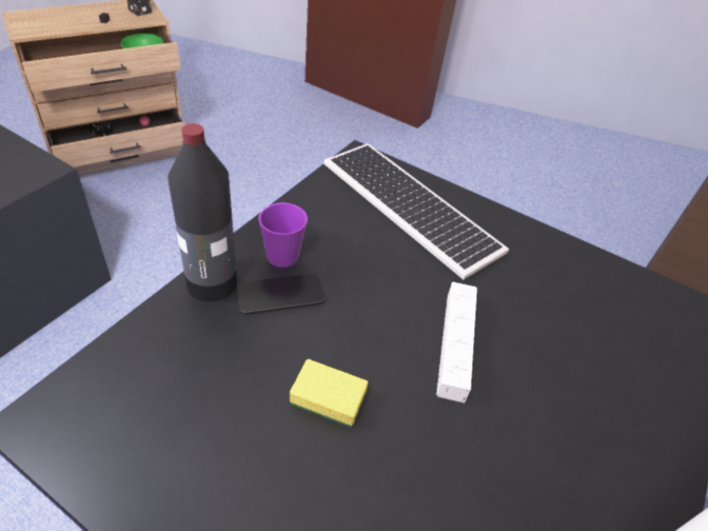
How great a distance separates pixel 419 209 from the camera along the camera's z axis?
1.15m

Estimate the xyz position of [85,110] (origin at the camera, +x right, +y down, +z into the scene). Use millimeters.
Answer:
(-1120, -649, 2283)

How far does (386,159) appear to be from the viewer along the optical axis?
1.26m

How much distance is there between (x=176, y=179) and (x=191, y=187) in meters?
0.03

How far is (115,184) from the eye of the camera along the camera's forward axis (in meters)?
2.45

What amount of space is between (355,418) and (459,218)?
0.51 m

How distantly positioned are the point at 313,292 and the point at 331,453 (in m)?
0.29

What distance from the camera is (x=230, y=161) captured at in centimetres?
265.9

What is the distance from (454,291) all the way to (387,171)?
1.264 feet

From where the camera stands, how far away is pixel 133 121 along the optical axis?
2575 mm

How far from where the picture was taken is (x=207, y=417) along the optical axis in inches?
31.10

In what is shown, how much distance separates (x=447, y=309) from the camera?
0.97 m

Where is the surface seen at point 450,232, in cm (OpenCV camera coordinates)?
(19.3, -6.6, 110.5)

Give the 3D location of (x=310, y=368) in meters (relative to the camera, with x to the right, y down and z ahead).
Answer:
(-0.065, 0.154, 0.827)

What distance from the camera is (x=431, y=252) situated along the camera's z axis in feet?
3.54

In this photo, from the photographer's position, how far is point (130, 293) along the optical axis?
79.76 inches

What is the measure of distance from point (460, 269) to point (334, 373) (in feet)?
1.15

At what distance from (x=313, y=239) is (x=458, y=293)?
30.3 cm
